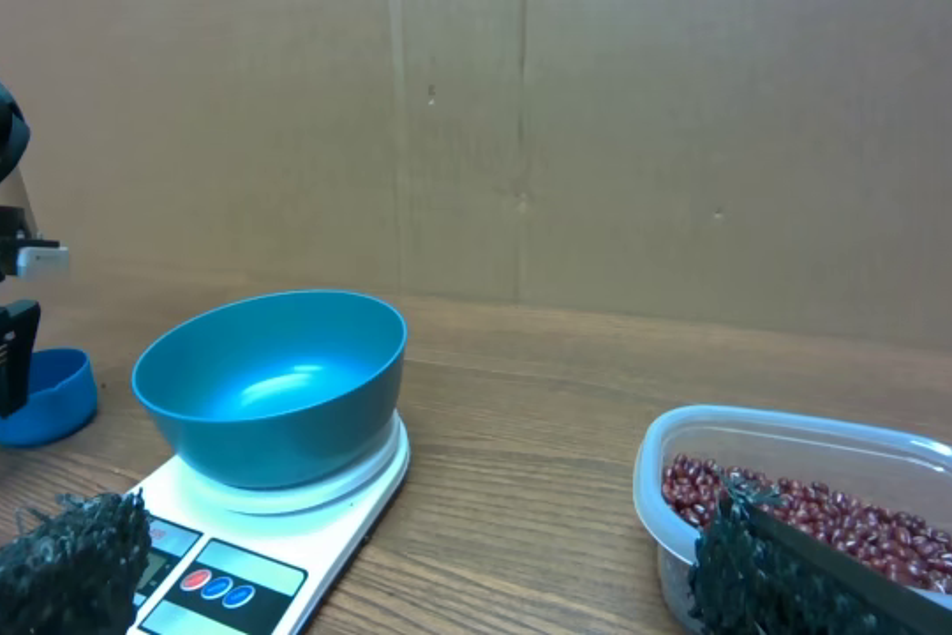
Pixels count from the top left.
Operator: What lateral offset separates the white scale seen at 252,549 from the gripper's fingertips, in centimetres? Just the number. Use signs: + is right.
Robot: -9.8
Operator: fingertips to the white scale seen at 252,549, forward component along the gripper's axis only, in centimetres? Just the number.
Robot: 15.7
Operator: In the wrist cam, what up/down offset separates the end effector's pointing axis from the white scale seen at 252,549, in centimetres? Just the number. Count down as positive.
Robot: 17.4
